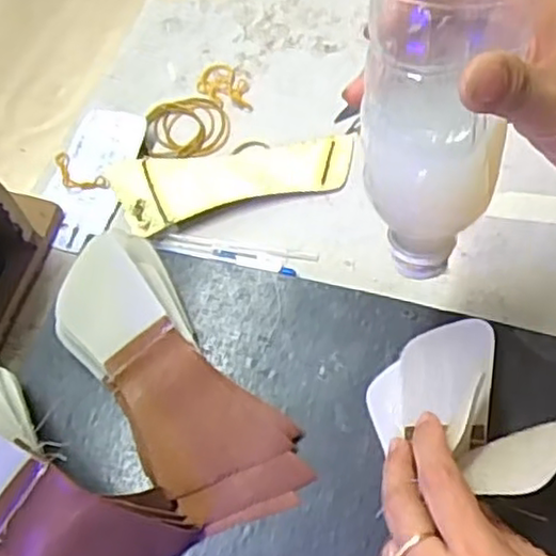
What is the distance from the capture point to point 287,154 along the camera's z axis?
48.2cm

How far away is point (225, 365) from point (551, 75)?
0.228 metres

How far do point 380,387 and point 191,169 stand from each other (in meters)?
0.200

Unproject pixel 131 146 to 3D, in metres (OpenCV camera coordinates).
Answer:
(-0.097, -0.088, 0.494)

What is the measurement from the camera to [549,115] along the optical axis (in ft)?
0.907

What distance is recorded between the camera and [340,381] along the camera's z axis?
1.290ft

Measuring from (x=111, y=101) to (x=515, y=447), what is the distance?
1.190 feet

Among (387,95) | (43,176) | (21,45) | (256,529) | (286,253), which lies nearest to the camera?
(387,95)

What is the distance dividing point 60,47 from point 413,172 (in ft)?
1.191

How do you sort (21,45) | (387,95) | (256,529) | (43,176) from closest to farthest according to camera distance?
1. (387,95)
2. (256,529)
3. (43,176)
4. (21,45)

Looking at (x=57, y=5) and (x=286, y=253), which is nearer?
(x=286, y=253)

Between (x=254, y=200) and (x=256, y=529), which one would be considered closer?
(x=256, y=529)

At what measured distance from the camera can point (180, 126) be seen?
50.6cm

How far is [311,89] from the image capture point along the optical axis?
51.0 centimetres

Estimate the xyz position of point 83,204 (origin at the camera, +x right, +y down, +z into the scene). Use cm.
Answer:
(-12.7, -4.8, 48.4)

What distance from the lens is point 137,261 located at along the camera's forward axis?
403 mm

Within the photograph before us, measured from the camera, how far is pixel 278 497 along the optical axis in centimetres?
37.0

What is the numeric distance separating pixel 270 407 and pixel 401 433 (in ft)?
0.235

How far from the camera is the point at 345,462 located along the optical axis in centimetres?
37.3

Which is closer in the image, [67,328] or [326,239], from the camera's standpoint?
[67,328]

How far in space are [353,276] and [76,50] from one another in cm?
27.5

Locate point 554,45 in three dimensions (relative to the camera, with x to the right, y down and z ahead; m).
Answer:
(0.110, -0.092, 0.282)

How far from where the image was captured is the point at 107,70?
1.765 ft
